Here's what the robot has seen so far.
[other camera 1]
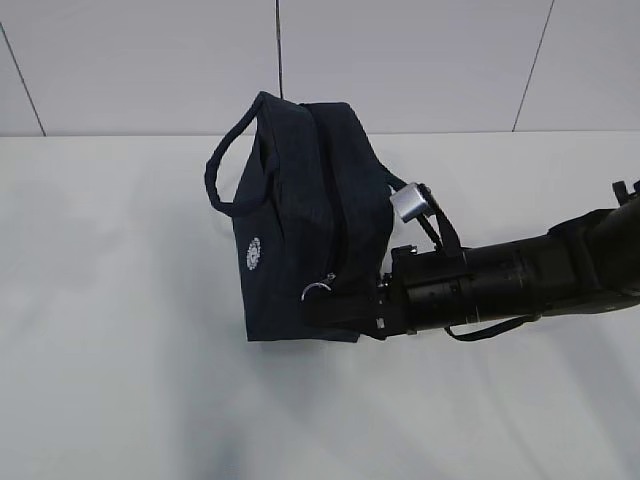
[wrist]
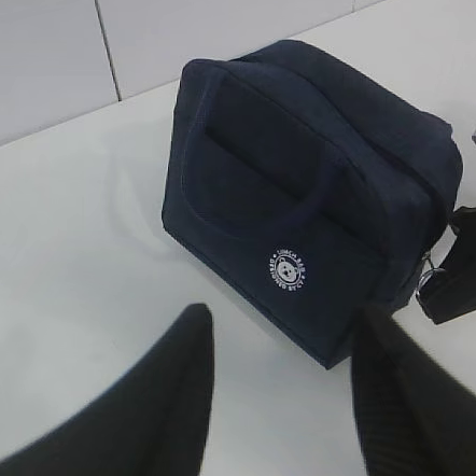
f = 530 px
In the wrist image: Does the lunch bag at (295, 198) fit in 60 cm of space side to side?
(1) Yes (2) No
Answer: (1) Yes
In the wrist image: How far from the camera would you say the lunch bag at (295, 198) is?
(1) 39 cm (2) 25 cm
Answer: (1) 39 cm
